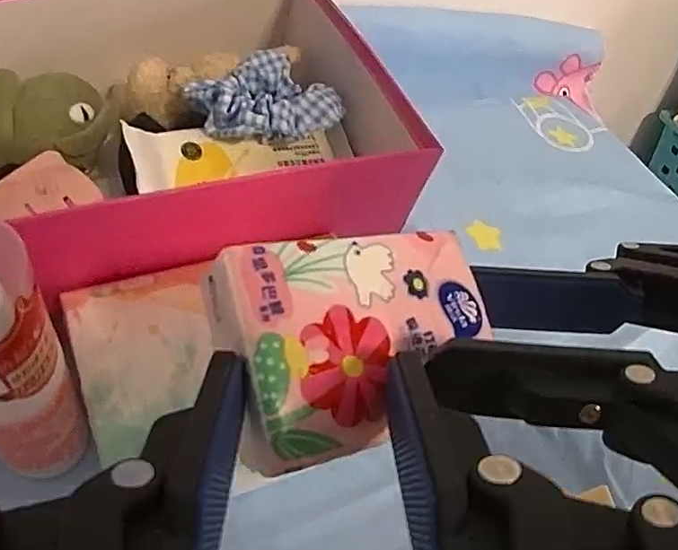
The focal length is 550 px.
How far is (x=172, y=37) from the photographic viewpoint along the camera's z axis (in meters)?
0.303

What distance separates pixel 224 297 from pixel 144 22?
9.32 inches

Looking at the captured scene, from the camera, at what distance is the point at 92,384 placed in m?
0.168

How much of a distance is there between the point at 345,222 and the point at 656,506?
0.190 metres

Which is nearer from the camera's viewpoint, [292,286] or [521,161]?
[292,286]

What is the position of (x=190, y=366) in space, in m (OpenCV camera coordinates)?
(-0.049, 0.031, 0.178)

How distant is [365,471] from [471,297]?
0.120 m

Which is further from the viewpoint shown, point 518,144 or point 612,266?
point 518,144

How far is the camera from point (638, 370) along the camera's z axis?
100mm

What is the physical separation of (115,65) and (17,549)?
0.303 metres

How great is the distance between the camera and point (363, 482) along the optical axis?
0.732ft

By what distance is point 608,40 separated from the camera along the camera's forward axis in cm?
55.6

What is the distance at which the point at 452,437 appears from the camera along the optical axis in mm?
90

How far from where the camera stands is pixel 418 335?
13.0cm

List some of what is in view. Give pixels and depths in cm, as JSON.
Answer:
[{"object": "pale peach tissue box", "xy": [131, 358], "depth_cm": 17.6}, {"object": "pink floral soft tissue pack", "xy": [338, 340], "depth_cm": 12.3}, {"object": "blue gingham scrunchie", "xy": [266, 98], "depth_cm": 26.5}, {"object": "magenta cardboard box", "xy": [122, 241], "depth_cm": 18.5}]

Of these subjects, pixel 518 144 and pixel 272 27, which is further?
pixel 518 144

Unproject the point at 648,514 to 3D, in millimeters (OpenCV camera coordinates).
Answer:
(46, 36, 67)

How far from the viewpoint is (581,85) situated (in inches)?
21.27
